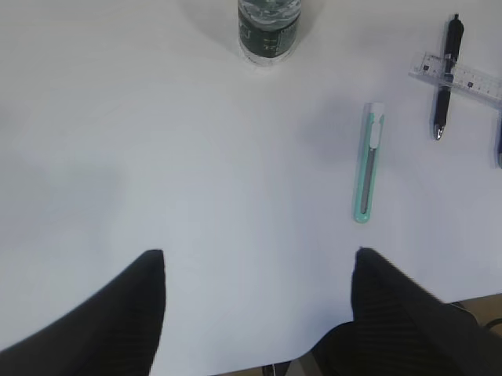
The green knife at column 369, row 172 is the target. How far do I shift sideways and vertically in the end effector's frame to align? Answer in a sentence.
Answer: The alignment correction needed for the green knife at column 369, row 172 in the end effector's frame is 4.7 inches to the right and 2.7 inches down.
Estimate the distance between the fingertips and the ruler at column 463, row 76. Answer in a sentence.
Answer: The distance separating the ruler at column 463, row 76 from the fingertips is 16.0 inches.
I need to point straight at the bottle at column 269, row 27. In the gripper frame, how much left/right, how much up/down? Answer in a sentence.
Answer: The alignment correction needed for the bottle at column 269, row 27 in the tool frame is 0.5 inches to the right and 2.8 inches up.
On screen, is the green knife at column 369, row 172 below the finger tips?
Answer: No.
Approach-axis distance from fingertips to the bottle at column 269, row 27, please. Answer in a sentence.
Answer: The remaining forward travel before the fingers are even with the bottle at column 269, row 27 is 10.6 inches.
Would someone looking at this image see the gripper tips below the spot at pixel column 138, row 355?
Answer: No.
